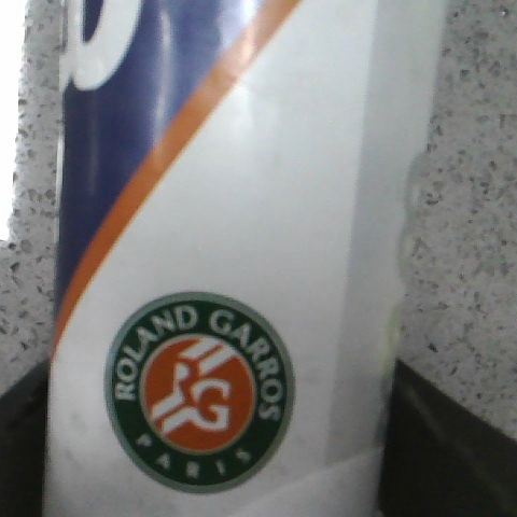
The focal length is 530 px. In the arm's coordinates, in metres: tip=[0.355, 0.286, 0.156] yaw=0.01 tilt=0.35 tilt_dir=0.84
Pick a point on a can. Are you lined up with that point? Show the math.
Can: at (245, 135)
Where the gripper would land: (212, 390)
Offset right in the image ≈ -0.005 m, after correcting for the viewing angle (in raw pixels, the point is right of the landing spot)
Offset up in the image ≈ 0.050 m
Image right, in the arm's axes = (cos(yaw), sin(yaw)) = (cos(0.01), sin(0.01)) = (1.000, 0.010)
Image up, in the arm's axes = (-sin(yaw), cos(yaw)) = (-0.010, 1.000)
Move = offset right × image right + offset up × image up = -0.005 × (1.000, 0.010) + 0.050 × (-0.010, 1.000) = (-0.005, 0.050) m
Target = tip + move = (0.355, 0.286) + (-0.005, 0.050) = (0.350, 0.336) m
Length of the move = √((-0.005)² + 0.050²) = 0.050 m
Lined up (within 0.02 m)? 0.050 ≥ 0.02, so no
